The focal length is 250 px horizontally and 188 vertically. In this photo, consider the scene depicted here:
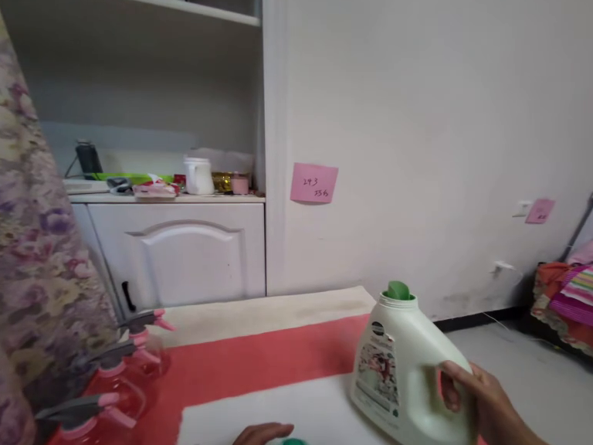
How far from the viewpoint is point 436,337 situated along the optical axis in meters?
0.328

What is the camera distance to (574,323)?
3.377 feet

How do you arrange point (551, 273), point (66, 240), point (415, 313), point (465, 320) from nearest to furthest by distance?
point (415, 313) → point (66, 240) → point (551, 273) → point (465, 320)

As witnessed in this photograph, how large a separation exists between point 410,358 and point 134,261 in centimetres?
72.3

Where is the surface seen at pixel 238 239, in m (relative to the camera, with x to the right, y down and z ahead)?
(-0.170, 0.069, 0.755)

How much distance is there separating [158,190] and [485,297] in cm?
157.7

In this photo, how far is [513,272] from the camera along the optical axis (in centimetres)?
121.8

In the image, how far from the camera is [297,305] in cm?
75.1

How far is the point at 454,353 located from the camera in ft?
1.026

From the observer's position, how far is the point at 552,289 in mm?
1074

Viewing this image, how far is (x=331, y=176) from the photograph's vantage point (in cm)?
75.9

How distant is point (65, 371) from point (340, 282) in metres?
0.793

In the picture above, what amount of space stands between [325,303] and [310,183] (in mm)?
491

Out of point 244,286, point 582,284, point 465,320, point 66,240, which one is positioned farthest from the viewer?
point 465,320

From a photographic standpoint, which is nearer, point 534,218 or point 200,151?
point 200,151

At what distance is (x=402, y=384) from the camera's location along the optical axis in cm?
32.4

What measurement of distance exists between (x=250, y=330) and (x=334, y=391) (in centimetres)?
29.8

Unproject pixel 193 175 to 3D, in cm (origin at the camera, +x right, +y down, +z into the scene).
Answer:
(-27.8, -16.4, 72.1)

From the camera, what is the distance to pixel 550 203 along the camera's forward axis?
109.8cm

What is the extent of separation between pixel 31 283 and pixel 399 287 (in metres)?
0.654

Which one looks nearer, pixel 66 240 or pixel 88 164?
pixel 66 240

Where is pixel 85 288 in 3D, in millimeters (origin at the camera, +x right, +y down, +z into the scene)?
(-465, 194, 564)
